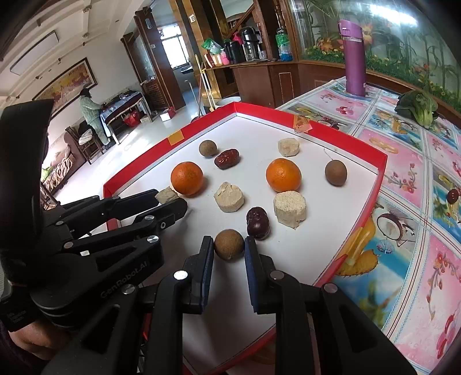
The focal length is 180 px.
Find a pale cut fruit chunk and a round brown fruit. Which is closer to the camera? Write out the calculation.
Pale cut fruit chunk: pixel (290, 210), depth ~ 12.8 cm
Round brown fruit: pixel (207, 148), depth ~ 21.8 cm
Compare the depths: 12.8 < 21.8
Closer to the camera: pale cut fruit chunk
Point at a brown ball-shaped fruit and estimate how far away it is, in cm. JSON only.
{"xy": [335, 170], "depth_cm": 14.6}
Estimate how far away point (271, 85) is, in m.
1.231
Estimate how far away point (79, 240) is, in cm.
7.8
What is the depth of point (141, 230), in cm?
10.2
